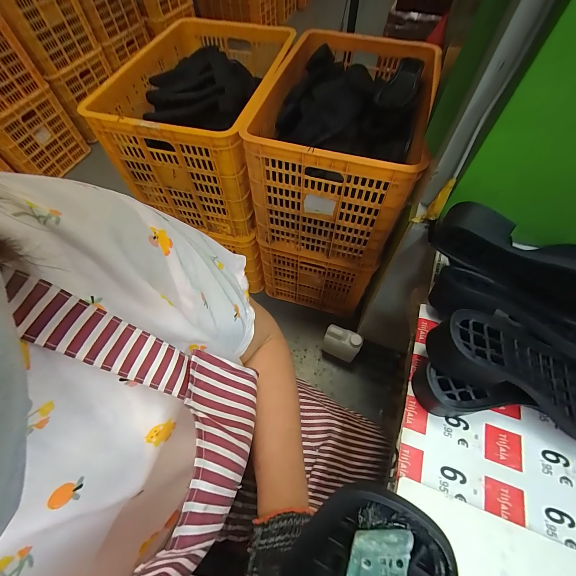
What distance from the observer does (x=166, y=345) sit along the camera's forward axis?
0.193 meters

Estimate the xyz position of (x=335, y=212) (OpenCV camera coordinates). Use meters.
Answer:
(0.128, -0.202, 0.763)

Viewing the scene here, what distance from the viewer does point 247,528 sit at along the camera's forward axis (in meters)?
0.324

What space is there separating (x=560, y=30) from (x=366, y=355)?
1052 millimetres

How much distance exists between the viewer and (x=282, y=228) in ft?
2.910

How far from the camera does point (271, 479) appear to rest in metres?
0.266

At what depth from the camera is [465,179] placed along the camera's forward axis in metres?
0.427

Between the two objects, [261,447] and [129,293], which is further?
[261,447]

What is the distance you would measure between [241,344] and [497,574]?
1.063 ft

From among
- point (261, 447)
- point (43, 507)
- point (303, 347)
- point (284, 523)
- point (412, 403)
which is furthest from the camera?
point (303, 347)

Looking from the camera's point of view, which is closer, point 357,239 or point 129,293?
point 129,293

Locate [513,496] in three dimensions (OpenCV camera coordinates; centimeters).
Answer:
(23.9, 22.1, 30.2)

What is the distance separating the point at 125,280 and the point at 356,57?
113.8cm

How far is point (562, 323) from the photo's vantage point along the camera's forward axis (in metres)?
0.383

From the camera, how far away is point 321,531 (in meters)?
0.195

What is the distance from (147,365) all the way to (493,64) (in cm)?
49.4

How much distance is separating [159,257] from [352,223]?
645 millimetres

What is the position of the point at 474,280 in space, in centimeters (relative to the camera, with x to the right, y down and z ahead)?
(25.5, -1.0, 38.8)

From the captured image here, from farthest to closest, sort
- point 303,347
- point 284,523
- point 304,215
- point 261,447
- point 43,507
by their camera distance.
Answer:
point 303,347 > point 304,215 > point 261,447 > point 284,523 > point 43,507

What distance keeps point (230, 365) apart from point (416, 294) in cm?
35.1

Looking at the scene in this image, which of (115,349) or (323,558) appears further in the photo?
(323,558)

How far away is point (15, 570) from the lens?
0.156 m

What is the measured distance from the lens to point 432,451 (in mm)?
324
